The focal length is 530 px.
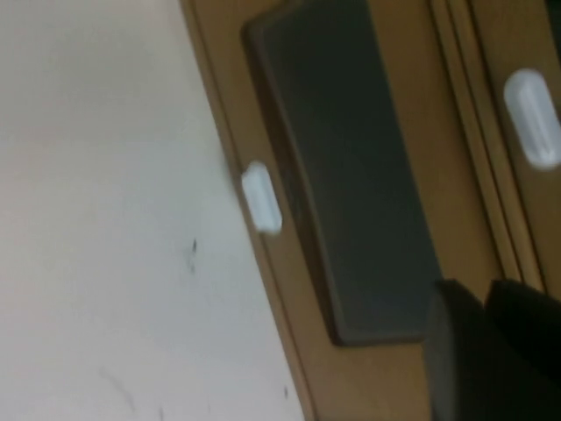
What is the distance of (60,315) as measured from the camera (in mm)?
226

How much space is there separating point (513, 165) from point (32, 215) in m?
0.208

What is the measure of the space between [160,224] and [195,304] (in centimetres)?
4.7

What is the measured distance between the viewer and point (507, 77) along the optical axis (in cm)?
22.9

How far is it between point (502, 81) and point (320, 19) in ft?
0.326

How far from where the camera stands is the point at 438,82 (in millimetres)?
247

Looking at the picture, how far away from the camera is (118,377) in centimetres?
24.1

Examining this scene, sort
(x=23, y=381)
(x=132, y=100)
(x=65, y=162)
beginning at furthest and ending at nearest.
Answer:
(x=132, y=100), (x=65, y=162), (x=23, y=381)

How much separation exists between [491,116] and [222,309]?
0.564 feet

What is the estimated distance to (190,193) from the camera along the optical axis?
30.4 cm

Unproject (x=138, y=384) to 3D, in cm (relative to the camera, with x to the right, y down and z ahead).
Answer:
(-6.3, 7.8, 24.8)

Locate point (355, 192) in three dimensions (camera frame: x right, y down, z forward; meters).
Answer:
(0.044, -0.013, 0.284)

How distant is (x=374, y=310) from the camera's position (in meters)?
0.289

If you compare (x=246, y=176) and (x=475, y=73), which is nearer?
(x=475, y=73)

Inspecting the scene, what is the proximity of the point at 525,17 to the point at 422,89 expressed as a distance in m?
0.051

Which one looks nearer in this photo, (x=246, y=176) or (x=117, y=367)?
(x=117, y=367)

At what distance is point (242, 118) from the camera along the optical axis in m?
0.321

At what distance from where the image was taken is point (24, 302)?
21.5 cm

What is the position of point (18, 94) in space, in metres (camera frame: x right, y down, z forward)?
(-0.111, -0.053, 0.233)

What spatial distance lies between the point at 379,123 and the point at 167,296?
0.459ft

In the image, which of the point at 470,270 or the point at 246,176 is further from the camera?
the point at 246,176

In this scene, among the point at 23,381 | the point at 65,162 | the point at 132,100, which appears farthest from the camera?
the point at 132,100

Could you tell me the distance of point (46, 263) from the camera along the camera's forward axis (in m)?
0.226
